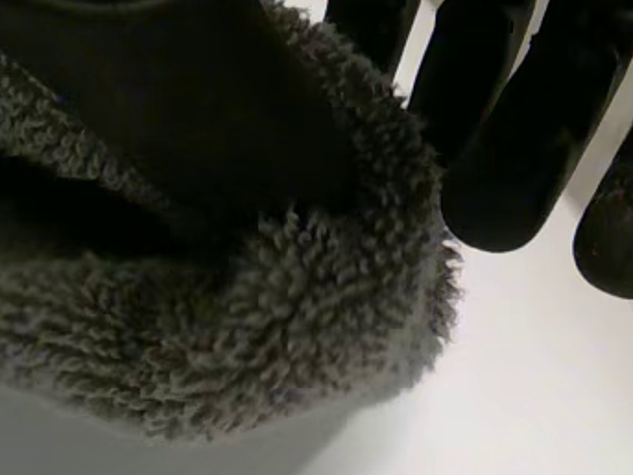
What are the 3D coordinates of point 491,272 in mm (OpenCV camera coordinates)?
(105, 21, 426)

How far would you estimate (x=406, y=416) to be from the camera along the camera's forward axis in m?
0.28

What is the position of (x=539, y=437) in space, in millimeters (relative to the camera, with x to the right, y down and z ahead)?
(112, 100, 350)

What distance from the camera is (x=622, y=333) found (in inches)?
21.16

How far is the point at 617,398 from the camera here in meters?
0.46

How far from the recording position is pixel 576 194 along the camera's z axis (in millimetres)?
648

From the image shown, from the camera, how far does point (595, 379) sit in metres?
0.44

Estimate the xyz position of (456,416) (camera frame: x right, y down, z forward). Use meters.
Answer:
(0.061, 0.078, 0.308)

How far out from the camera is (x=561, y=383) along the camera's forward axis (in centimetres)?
40.6

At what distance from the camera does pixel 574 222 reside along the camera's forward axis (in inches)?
23.92

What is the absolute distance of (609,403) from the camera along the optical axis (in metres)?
0.44

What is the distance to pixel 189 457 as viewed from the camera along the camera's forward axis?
20.4 cm
